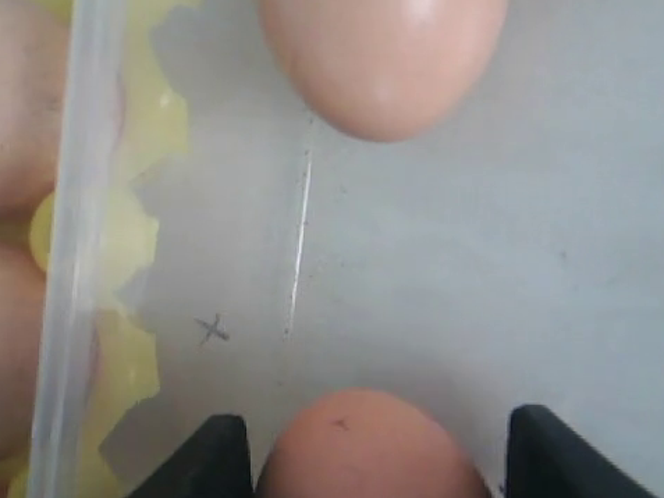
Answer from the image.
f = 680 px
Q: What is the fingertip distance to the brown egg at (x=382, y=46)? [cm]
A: 6.9 cm
